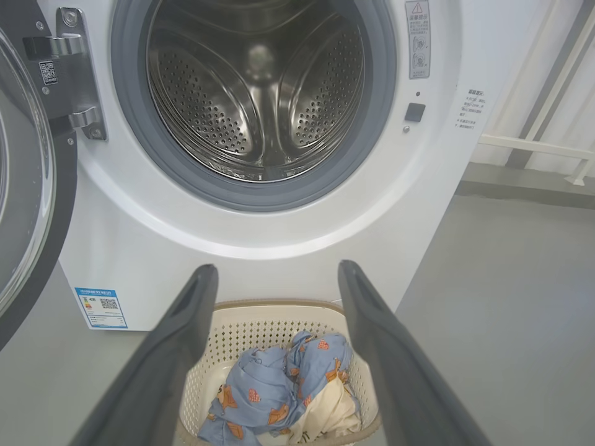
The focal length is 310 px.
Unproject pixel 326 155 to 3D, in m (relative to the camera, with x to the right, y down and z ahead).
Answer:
(0.041, -0.095, 0.433)

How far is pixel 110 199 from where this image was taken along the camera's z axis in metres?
0.386

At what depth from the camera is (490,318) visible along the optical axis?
72.5 cm

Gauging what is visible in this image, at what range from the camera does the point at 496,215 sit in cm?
116.6

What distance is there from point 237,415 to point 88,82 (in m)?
0.470

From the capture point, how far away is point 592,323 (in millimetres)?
756

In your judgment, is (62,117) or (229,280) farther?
(229,280)

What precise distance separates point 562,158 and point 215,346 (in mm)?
1598

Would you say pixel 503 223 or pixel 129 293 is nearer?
pixel 129 293

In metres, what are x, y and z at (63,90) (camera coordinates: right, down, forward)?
(-0.233, -0.133, 0.287)

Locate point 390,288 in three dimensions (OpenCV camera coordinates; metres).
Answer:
(0.161, 0.116, 0.546)

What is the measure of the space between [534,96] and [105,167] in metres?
1.466

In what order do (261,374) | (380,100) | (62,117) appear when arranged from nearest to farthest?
(62,117) → (380,100) → (261,374)

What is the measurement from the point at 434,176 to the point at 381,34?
194 millimetres

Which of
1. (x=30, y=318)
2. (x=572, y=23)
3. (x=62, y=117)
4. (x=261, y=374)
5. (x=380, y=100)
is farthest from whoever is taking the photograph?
(x=572, y=23)

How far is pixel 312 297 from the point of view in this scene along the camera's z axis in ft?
1.775

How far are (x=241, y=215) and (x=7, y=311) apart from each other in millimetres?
276

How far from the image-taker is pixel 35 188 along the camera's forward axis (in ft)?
0.879

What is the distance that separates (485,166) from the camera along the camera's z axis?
140.2 centimetres

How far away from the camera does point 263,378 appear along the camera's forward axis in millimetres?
446

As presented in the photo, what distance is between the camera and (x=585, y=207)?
1.280 metres

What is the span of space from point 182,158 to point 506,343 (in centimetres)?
74.4

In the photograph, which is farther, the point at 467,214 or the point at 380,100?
the point at 467,214
